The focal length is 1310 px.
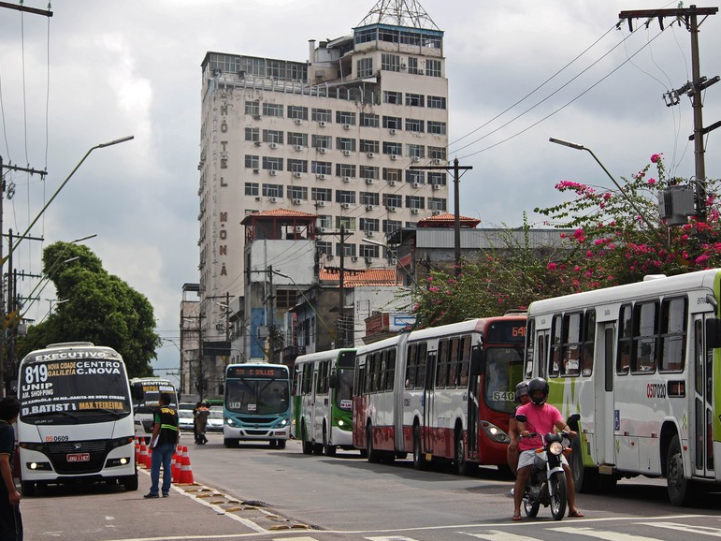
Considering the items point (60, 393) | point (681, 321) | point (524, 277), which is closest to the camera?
point (681, 321)

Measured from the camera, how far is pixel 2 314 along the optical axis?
4651 centimetres

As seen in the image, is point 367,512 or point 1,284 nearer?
point 367,512

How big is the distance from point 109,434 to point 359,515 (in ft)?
25.5

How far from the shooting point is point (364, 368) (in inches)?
1459

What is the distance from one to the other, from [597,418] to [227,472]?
12457mm

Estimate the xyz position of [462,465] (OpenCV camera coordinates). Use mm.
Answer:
(2114, 4043, 27042)

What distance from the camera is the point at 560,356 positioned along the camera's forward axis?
21.9 meters

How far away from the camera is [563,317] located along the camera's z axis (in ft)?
71.8

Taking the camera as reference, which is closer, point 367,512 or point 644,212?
point 367,512

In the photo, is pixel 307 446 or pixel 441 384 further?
pixel 307 446

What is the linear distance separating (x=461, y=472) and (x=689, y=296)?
1089 cm

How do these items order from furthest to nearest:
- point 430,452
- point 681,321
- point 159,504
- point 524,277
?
point 524,277 → point 430,452 → point 159,504 → point 681,321

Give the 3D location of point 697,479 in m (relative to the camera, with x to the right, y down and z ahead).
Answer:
(4.27, 2.65, 16.52)

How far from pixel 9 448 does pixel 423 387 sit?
63.6ft

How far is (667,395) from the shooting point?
17.5 metres

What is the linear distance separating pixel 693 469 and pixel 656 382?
1.68 m

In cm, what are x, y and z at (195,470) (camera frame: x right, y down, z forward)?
(-400, 485, 3175)

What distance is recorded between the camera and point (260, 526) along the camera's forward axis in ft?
51.9

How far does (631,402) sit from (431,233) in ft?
190

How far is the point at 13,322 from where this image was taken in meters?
60.8

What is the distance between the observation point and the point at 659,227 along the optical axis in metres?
32.0

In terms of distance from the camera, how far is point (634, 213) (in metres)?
32.7
